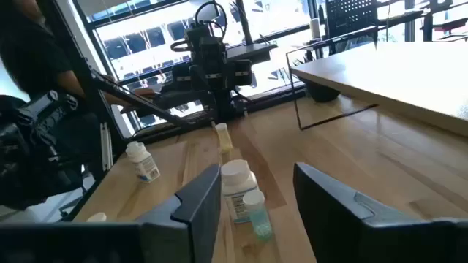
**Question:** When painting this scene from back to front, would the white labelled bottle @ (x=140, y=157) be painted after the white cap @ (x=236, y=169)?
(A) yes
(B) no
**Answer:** (B)

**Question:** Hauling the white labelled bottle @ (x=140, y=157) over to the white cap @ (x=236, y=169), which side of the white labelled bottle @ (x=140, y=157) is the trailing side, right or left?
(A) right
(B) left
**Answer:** (B)

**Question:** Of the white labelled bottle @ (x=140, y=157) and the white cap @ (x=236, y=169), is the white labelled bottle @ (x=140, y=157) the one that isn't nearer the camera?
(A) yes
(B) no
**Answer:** (A)

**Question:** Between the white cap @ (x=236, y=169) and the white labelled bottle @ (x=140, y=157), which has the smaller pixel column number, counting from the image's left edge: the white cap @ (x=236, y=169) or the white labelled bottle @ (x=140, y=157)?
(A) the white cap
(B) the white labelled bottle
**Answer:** (B)

